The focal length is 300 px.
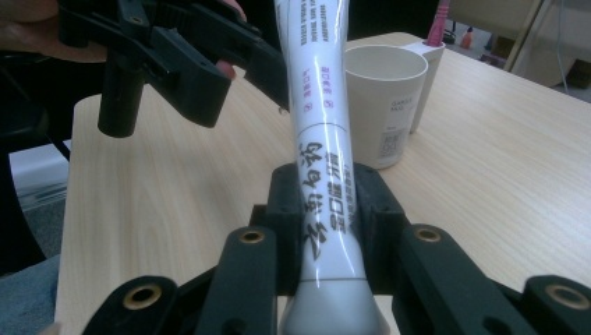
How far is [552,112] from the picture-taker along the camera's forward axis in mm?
371

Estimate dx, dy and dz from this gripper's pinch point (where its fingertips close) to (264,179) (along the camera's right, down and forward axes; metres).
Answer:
(-0.038, 0.005, 0.174)

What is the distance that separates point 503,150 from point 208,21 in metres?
0.31

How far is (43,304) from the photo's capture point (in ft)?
0.82

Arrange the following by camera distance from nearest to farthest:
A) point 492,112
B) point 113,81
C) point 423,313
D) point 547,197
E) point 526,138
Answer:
point 423,313, point 113,81, point 547,197, point 526,138, point 492,112

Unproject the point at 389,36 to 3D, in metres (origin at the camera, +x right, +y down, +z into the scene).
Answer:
(0.181, -0.249, 0.576)

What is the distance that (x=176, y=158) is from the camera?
31.2 cm

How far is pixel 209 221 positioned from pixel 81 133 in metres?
0.22

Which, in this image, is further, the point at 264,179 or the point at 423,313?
the point at 264,179

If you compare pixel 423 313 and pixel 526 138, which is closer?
pixel 423 313

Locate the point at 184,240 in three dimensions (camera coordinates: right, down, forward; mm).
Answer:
(-86, 57, 236)

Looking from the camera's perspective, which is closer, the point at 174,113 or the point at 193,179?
the point at 193,179

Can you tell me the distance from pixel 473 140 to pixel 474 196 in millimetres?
90

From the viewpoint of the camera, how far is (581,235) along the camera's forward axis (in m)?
0.23

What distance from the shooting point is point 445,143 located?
32.5 centimetres

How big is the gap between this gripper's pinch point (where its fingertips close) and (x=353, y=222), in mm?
33

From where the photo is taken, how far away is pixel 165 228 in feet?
0.81

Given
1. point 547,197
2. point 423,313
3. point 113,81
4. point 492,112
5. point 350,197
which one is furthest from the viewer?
point 492,112

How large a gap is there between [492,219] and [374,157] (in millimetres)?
109

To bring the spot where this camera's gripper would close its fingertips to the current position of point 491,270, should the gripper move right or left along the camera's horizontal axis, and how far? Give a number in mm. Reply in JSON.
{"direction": "right", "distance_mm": 131}

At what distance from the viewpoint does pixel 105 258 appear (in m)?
0.23

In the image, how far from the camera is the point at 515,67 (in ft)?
4.50

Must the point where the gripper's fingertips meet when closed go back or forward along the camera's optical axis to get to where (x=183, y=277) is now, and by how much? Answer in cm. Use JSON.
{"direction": "forward", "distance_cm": 10.1}

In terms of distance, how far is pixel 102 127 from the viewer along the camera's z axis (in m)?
0.21

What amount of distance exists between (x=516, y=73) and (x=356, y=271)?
5.640ft

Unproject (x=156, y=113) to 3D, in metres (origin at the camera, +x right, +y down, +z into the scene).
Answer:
(-0.172, -0.067, 0.377)

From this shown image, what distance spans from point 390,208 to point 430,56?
0.804 ft
